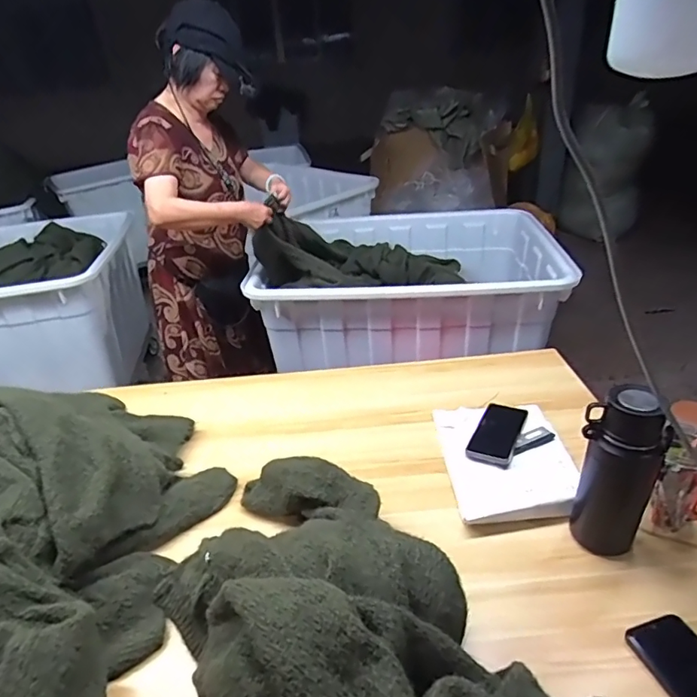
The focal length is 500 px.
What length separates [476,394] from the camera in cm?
105.6

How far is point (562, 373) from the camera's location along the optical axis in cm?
108.2

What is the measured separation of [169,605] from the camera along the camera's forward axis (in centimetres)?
66.0

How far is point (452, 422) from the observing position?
972 millimetres

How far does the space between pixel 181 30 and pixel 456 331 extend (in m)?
1.049

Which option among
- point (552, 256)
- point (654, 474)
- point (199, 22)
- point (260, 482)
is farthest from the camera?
point (552, 256)

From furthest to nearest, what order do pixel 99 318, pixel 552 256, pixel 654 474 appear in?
pixel 99 318, pixel 552 256, pixel 654 474

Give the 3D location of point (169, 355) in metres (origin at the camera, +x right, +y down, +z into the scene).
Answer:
(-0.578, 0.024, 1.605)

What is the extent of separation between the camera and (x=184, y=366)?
157.1cm

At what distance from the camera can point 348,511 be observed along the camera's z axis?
672 mm

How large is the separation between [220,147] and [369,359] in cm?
77.6

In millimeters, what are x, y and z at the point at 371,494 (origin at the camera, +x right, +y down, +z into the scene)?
(33, 210, 718)

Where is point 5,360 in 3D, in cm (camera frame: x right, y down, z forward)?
(-122.0, 4.4, 174.9)

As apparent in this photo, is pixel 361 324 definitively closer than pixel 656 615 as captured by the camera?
No

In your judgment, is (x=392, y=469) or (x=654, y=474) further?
(x=392, y=469)

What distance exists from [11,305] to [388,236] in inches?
53.87

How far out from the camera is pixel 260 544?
58.1cm

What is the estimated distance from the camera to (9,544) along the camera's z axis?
62.4cm

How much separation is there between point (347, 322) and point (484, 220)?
781mm

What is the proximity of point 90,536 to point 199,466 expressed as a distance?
0.863 feet

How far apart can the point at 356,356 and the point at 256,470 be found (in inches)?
30.90

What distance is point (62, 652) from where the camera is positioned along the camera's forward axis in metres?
0.509

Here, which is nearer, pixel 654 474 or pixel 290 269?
pixel 654 474
